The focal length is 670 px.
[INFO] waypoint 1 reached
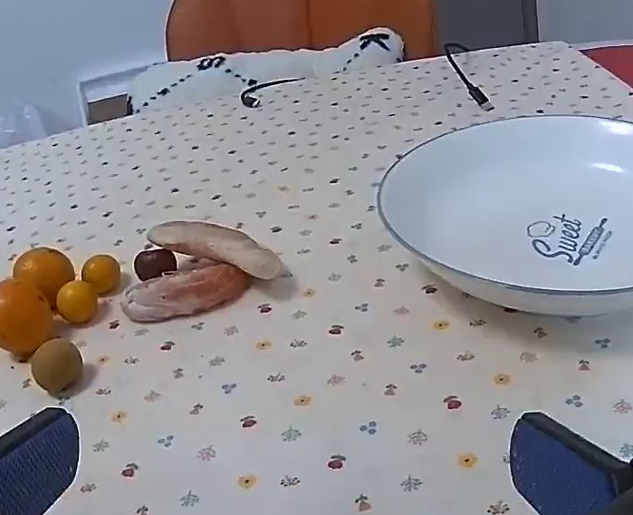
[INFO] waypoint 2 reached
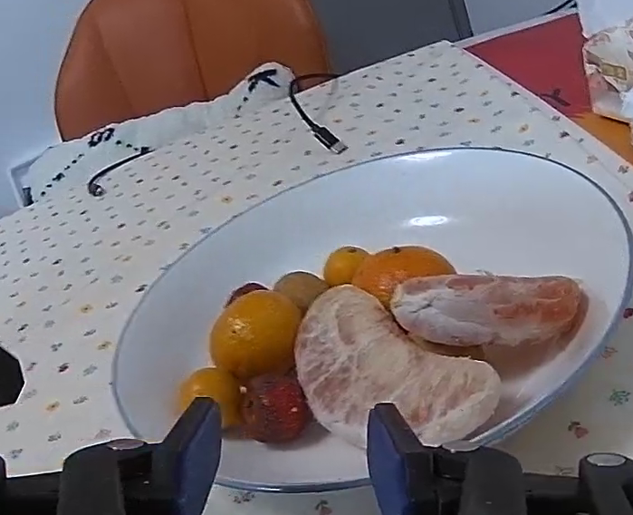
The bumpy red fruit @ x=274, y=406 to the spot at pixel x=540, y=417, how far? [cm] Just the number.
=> 9.1
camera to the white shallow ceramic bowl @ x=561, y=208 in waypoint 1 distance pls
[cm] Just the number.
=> 39.3
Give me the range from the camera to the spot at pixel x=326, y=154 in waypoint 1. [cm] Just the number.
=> 52.9
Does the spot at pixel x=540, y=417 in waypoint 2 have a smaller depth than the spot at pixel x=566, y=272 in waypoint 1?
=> Yes.
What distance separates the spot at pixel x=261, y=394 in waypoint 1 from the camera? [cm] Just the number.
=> 30.6
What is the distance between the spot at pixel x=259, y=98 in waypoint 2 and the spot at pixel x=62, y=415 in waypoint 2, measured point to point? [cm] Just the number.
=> 66.6
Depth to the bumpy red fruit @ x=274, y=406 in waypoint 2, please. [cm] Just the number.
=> 23.0
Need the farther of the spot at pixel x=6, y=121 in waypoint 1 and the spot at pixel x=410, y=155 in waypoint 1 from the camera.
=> spot at pixel x=6, y=121 in waypoint 1
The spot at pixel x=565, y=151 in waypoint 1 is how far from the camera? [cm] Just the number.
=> 41.9
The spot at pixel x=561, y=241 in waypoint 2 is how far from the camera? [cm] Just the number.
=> 25.9
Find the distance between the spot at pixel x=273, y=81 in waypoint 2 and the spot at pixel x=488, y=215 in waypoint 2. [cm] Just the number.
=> 67.4
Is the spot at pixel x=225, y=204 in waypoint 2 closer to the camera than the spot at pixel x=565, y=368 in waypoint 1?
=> No.
